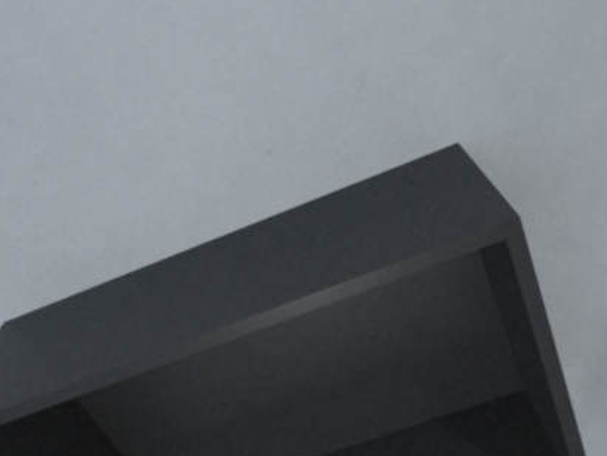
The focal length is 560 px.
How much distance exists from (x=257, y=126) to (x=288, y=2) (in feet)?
0.18

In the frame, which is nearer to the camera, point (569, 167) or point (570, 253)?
point (569, 167)

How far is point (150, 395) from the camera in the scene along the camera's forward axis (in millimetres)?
319

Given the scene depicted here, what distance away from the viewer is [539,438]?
293 millimetres

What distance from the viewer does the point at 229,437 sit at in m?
0.34

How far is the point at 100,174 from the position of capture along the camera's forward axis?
0.26m

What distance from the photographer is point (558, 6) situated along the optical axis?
0.23 metres

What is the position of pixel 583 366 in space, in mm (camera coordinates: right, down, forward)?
(162, 80, 320)

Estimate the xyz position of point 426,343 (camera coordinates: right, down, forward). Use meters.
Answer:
(0.068, 0.064, 0.306)

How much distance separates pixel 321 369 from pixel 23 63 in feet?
0.69

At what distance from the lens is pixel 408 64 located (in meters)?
0.24

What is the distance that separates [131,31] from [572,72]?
190 mm

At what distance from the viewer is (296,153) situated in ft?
0.85

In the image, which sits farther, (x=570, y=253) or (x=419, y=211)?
(x=570, y=253)

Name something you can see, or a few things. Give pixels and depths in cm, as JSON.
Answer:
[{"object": "bin", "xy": [297, 382], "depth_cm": 31.7}]

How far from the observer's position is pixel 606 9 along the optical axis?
23.2 cm

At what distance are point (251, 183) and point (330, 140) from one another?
42 millimetres
